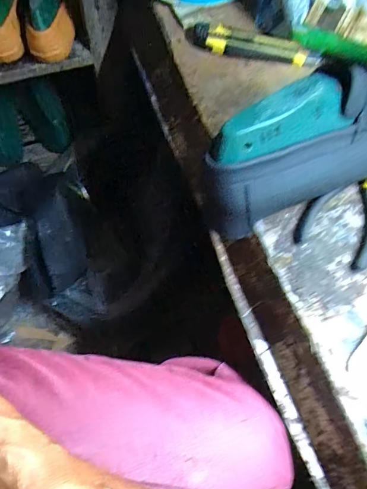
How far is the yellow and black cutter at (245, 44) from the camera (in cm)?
46.7
